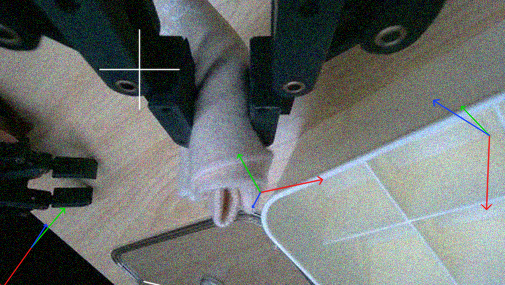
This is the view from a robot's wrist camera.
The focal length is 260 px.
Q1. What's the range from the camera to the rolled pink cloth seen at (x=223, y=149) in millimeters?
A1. Estimated at 79 millimetres.

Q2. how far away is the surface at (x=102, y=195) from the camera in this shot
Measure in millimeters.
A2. That's 327 millimetres.

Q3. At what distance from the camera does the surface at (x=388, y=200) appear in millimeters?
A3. Somewhere near 167 millimetres.

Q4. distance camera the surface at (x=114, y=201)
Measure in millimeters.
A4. 324 millimetres or so.

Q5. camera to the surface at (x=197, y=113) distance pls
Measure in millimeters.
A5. Roughly 86 millimetres.

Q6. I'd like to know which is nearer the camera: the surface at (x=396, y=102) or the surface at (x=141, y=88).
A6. The closer one is the surface at (x=141, y=88).

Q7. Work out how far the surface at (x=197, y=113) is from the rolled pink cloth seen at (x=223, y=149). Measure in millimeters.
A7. Around 16 millimetres.

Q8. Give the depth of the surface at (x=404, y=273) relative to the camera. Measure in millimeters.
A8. It's about 190 millimetres away.

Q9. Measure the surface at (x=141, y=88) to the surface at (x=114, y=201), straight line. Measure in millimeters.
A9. approx 306 millimetres

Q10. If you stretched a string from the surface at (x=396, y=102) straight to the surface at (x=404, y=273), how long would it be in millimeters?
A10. Looks like 138 millimetres.

